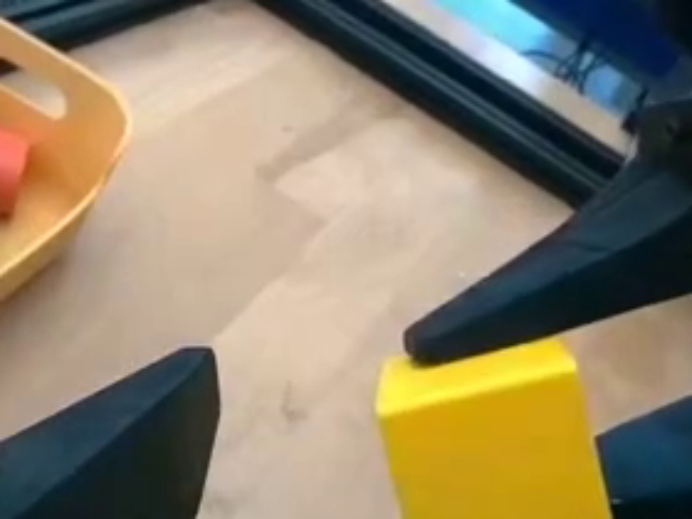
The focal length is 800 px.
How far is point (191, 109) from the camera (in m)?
0.41
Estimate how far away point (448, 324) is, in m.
0.14
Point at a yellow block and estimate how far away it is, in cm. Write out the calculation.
Pixel: (495, 470)
Endpoints: (394, 479), (591, 435)
Size in the image = sqrt((591 - 394)^2 + (479 - 435)^2) = 202 px
Physical size ≈ 3.0 cm
Distance from the camera = focal length * physical size / size in the image = 800 * 3.0 / 202 = 11.9 cm
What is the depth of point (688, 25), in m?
0.17
